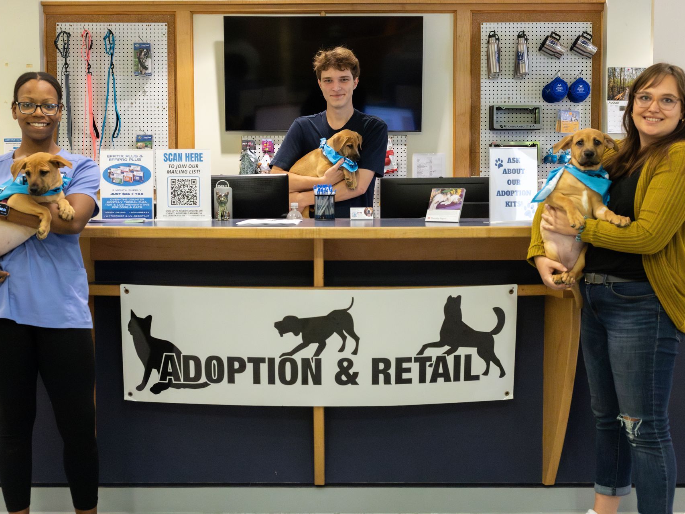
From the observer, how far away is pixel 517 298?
81.8 inches

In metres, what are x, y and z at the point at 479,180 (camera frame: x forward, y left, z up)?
(2.60, -0.62, 0.34)

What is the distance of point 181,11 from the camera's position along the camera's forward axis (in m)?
4.44

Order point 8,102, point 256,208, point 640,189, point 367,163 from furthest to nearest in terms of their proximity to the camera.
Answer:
1. point 8,102
2. point 367,163
3. point 256,208
4. point 640,189

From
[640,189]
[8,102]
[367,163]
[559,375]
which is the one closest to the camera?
[640,189]

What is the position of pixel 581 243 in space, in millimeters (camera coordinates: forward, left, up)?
(1694, -700, 39)

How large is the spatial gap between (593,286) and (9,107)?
14.2 feet

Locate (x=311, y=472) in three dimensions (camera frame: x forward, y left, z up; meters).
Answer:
(2.13, 0.12, -0.80)

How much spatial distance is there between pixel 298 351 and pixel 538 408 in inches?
36.0

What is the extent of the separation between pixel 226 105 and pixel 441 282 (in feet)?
10.1

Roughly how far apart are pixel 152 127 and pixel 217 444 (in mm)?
3134

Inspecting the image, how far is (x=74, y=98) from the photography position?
4.52 m

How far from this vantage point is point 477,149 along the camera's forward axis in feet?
15.1

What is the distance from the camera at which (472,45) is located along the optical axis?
4507 mm

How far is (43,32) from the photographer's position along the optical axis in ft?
14.5

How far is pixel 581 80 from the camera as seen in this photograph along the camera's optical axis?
174 inches

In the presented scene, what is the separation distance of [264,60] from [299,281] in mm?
3029

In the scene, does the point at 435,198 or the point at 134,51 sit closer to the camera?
the point at 435,198

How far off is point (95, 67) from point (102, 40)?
8.6 inches

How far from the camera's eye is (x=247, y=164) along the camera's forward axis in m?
4.38

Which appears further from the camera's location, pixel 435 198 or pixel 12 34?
pixel 12 34

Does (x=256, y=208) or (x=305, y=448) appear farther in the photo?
(x=256, y=208)

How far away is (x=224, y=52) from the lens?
4.55 metres
